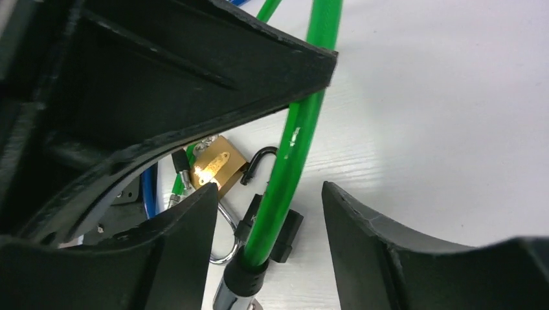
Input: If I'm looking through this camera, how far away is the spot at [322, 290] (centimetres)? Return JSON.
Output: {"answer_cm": 25.5}
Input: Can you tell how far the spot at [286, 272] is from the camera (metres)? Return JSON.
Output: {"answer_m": 0.272}
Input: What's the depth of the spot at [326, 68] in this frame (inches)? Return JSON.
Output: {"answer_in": 4.1}
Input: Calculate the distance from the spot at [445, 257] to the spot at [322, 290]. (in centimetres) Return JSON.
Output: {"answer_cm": 23.8}
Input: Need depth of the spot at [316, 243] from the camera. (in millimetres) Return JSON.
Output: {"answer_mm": 268}
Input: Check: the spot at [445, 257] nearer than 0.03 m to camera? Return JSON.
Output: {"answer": false}
